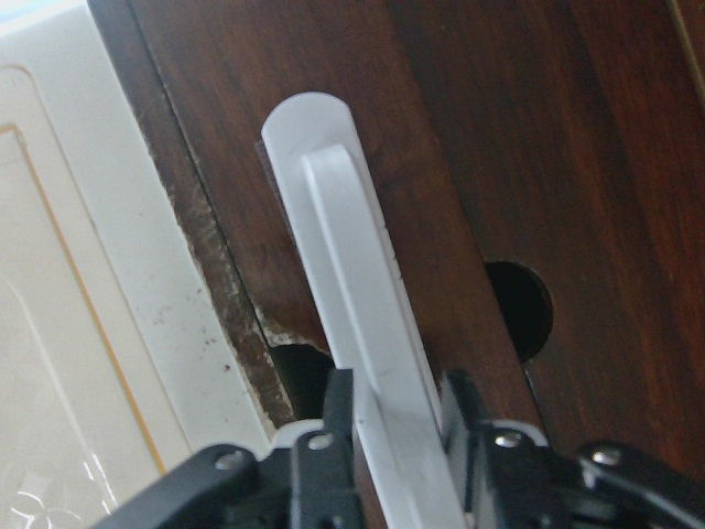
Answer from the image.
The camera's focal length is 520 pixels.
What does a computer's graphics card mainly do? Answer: It processes and produces the images shown on the screen.
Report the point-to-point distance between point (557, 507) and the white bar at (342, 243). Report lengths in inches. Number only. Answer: 3.4
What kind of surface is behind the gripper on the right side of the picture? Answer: It is a dark reddish-brown surface that looks like wood.
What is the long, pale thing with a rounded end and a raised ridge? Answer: It is a white bar-shaped object that looks like a handle.
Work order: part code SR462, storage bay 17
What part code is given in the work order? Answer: SR462
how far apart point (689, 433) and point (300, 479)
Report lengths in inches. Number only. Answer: 6.7
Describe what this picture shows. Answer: A black gripper is around a long white object in front of dark brown wood-look panels, with a glossy cream and white surface on the left.
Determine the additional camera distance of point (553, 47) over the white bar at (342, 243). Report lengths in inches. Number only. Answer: 1.4
